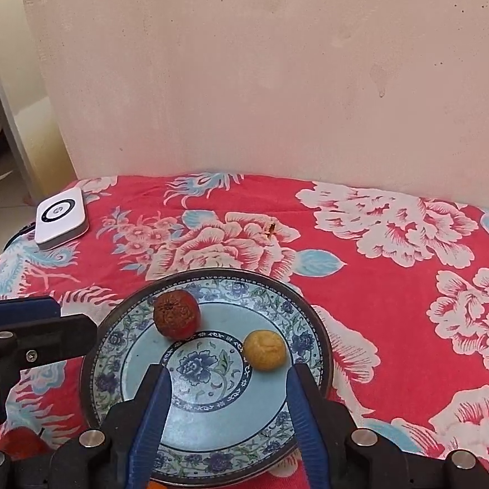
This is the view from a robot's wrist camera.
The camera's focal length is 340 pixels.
Judging by eye, the small yellow fruit at [265, 347] is 18 centimetres from the camera.
The picture puts the blue patterned plate at [228, 427] at a depth of 17 centimetres.
For the small yellow fruit at [265, 347], the width is 2 centimetres.
